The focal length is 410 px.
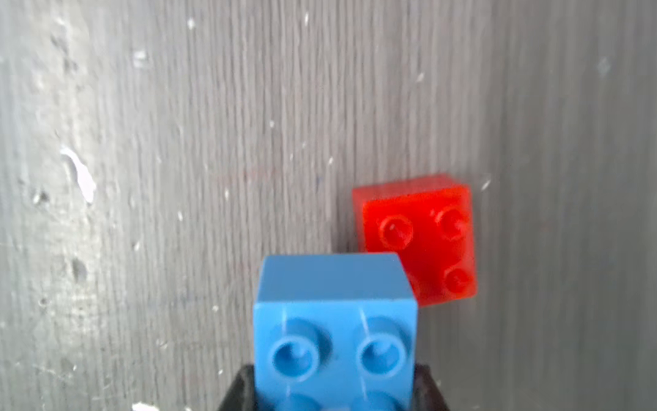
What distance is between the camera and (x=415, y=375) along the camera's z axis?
0.089 meters

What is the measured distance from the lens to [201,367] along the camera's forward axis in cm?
14.1

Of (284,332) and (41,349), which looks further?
(41,349)

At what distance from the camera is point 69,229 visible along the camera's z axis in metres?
0.128

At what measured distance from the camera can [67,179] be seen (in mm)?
125

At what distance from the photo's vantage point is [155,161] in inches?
4.92

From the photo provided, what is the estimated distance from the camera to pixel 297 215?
0.433 feet

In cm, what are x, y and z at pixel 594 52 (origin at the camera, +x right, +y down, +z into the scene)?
(8.8, -4.7, 12.7)

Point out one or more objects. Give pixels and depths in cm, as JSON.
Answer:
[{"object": "long blue brick", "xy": [335, 352], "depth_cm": 7.9}, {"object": "red brick", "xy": [418, 232], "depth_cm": 11.6}]

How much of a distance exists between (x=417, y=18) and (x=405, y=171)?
0.148ft

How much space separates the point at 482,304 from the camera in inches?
5.65

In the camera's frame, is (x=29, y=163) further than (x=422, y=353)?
No

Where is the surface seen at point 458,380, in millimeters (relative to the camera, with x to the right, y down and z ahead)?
(45, 56, 149)

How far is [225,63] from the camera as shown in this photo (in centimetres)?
12.0

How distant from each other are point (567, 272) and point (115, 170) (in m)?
0.151

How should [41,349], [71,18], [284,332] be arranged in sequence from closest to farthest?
[284,332] → [71,18] → [41,349]

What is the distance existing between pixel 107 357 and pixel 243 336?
42mm
